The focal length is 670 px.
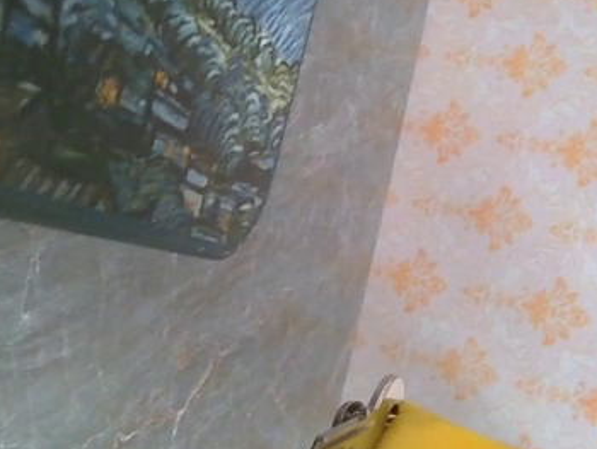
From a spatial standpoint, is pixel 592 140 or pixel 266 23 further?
pixel 592 140

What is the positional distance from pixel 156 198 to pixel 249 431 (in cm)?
31.8

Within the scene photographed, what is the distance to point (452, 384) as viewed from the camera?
616 millimetres

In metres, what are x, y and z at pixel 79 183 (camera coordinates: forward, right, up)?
(0.066, -0.022, 0.004)

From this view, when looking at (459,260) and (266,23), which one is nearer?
(266,23)

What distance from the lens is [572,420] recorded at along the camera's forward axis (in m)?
0.590

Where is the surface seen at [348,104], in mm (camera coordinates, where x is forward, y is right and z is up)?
(425, 31, 75)

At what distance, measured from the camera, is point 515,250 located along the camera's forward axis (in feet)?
2.010

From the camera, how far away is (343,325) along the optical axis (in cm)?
54.3

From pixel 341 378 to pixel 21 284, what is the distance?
440 mm

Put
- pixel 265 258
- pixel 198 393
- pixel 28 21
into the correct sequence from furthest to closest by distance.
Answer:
pixel 265 258 → pixel 198 393 → pixel 28 21

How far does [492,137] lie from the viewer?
24.70 inches

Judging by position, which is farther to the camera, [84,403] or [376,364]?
[376,364]

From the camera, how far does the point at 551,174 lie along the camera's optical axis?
0.612 metres

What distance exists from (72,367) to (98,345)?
13 millimetres

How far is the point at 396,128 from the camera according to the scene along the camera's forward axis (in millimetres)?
569

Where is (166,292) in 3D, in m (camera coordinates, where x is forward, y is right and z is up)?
(0.247, -0.049, -0.025)

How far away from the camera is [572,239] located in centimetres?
60.3

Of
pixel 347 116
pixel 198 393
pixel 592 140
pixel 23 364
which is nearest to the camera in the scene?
pixel 23 364

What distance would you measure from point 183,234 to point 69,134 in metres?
0.030

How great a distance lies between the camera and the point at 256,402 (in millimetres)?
374

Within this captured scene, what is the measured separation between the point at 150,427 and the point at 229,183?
0.185 m

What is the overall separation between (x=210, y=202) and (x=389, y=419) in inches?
1.69
